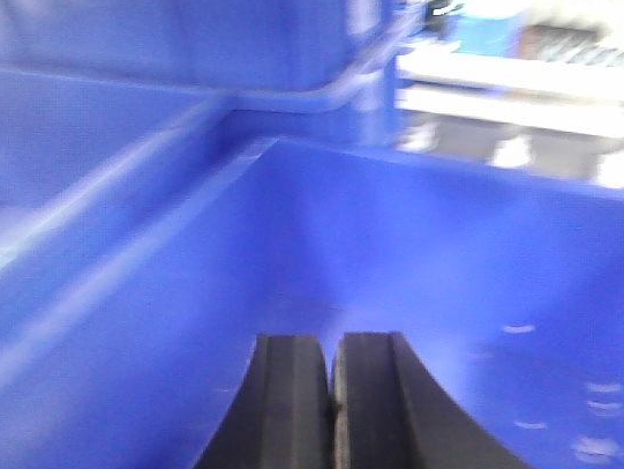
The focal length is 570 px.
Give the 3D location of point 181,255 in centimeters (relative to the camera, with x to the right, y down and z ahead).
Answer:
(-8.7, 1.4, 38.4)

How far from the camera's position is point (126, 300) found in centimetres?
33.6

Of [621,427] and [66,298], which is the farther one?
[621,427]

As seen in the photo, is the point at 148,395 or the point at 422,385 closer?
the point at 422,385

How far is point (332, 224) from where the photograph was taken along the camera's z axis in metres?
0.508

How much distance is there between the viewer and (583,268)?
44.5cm

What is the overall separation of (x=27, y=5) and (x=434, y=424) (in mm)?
576

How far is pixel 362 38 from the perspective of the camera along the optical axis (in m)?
0.600

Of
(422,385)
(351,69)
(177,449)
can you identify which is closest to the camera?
(422,385)

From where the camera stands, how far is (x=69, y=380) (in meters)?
0.304

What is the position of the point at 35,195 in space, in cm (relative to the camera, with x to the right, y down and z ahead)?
(-29.4, -4.1, 62.0)

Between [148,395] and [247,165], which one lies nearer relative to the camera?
[148,395]

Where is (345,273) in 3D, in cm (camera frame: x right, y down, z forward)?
(3.1, 3.6, 52.9)

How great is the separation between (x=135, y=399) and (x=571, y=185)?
1.109ft

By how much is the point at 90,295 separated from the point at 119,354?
4.7 centimetres

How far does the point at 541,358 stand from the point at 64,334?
1.269 ft

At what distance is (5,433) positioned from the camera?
0.886 feet

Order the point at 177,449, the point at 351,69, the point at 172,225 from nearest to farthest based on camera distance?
the point at 172,225 → the point at 177,449 → the point at 351,69

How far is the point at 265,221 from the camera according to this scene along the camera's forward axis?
0.503 meters

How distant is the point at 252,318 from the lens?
514 millimetres

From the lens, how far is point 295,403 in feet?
0.305

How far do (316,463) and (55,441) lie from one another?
0.269 meters
